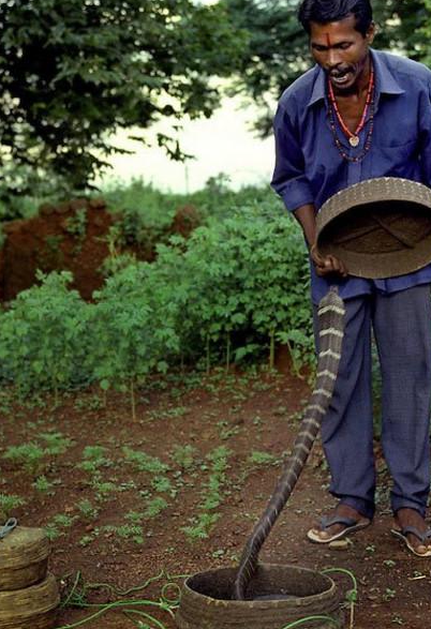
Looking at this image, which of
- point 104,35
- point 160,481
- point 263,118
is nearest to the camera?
point 160,481

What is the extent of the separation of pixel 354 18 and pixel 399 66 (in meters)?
0.39

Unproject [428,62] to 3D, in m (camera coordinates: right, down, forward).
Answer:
(2.61, -3.09, 13.28)

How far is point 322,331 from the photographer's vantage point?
13.4ft

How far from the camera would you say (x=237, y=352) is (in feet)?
24.1

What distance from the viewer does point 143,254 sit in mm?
11628

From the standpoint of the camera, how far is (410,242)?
4.14 metres

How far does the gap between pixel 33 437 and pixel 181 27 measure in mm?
7135

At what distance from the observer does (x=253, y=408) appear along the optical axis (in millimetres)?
6783

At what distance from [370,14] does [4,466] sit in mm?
3366

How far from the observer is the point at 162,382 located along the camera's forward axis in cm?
768

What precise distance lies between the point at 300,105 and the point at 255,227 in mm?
3240

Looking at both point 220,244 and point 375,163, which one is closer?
point 375,163

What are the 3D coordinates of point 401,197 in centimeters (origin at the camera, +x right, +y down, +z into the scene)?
(66, -41, 382)

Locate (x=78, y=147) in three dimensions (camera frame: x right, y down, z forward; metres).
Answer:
(-1.60, -1.95, 12.56)

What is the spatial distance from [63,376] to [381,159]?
12.5ft

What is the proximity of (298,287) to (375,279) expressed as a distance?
2898 mm

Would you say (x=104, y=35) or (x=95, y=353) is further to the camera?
(x=104, y=35)

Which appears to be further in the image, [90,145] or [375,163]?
[90,145]

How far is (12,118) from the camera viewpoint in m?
12.5

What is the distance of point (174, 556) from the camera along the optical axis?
444 cm

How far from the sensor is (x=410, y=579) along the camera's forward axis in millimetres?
4086

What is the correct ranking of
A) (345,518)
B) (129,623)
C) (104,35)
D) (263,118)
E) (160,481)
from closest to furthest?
(129,623) → (345,518) → (160,481) → (104,35) → (263,118)
